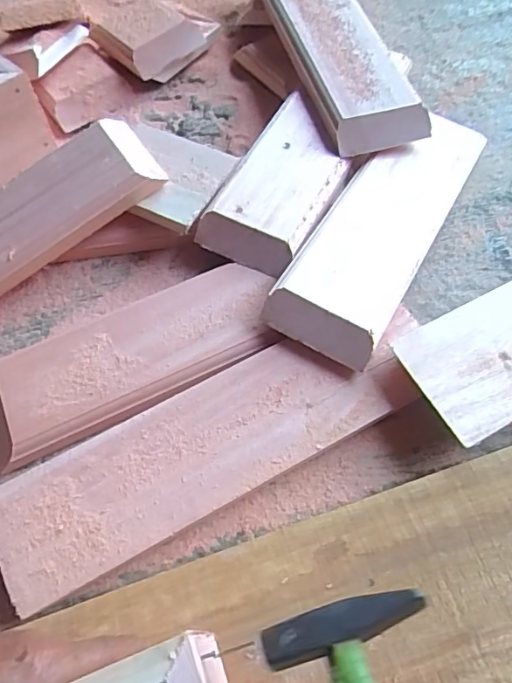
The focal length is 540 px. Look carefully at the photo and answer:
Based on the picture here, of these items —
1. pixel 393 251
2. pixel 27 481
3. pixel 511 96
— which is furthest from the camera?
pixel 511 96

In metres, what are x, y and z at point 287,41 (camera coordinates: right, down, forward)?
(0.040, -0.384, 0.690)

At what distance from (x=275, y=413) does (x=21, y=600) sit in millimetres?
254

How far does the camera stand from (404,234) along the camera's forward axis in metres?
0.559

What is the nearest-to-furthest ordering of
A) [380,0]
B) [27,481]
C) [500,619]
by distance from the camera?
1. [500,619]
2. [27,481]
3. [380,0]

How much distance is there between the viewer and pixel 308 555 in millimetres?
432

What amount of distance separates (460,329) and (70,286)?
41.4 centimetres

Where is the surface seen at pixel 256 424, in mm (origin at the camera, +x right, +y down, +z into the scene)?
(0, 75, 488)

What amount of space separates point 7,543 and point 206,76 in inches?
25.38

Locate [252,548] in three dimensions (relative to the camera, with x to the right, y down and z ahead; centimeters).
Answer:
(-0.3, 16.6, 43.4)

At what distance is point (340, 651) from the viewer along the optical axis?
11.22 inches

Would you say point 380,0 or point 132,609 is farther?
point 380,0

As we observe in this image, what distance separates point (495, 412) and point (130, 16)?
0.684 metres

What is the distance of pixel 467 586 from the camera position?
1.362 feet

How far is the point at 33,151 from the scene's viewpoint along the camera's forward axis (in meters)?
0.665

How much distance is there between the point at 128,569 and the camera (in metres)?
0.460

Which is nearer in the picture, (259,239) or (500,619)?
(500,619)

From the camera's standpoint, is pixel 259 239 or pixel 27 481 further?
pixel 259 239

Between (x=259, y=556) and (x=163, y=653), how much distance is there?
13.5cm

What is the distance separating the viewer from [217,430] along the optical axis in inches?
19.11

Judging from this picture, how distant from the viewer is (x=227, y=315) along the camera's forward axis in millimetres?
539

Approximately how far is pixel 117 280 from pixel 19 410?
180 mm

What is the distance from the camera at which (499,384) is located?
473 mm
